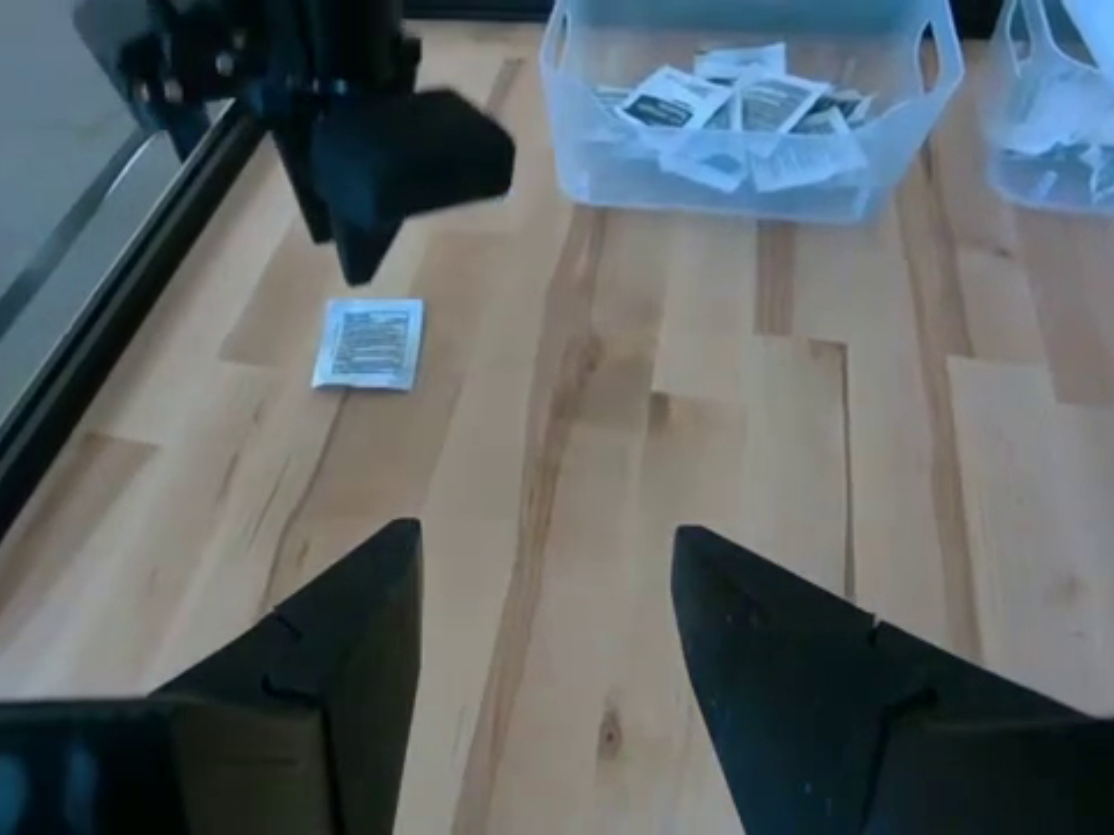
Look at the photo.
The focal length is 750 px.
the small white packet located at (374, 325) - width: 5.0 cm
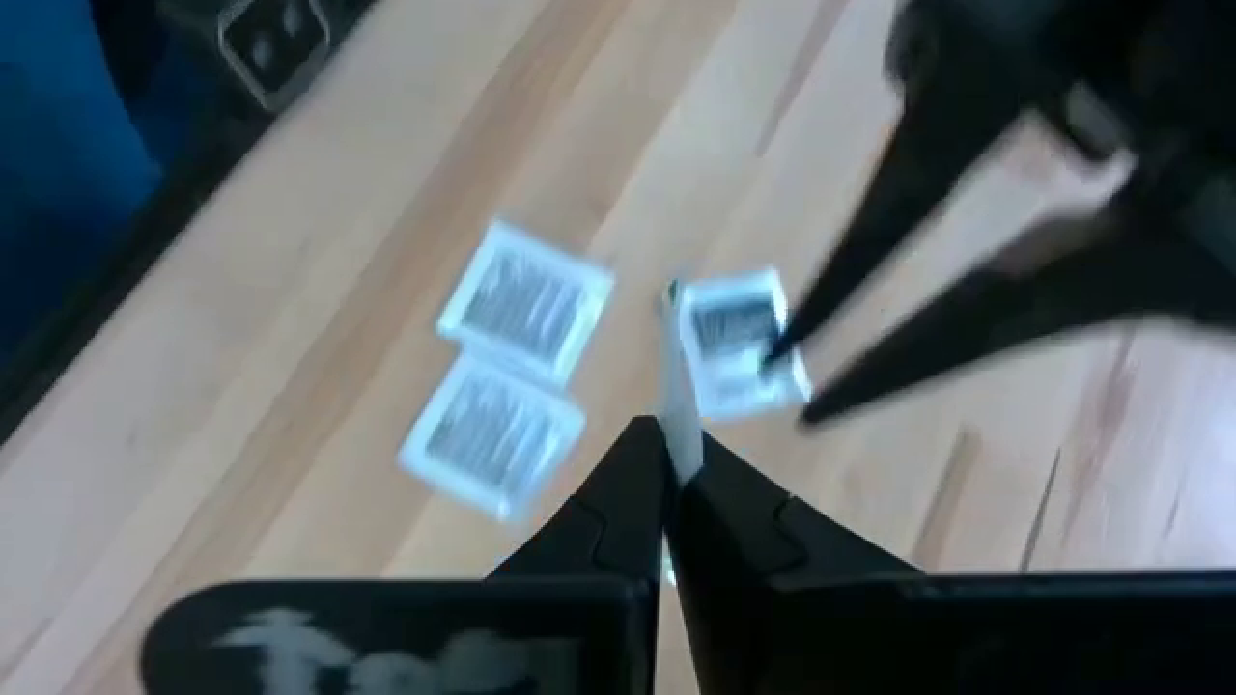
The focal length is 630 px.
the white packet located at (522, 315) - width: 5.7 cm
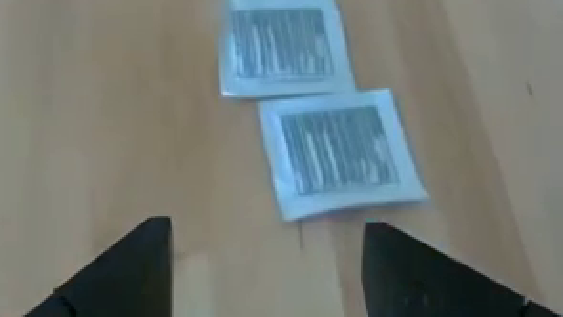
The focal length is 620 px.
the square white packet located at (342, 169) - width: 5.6 cm
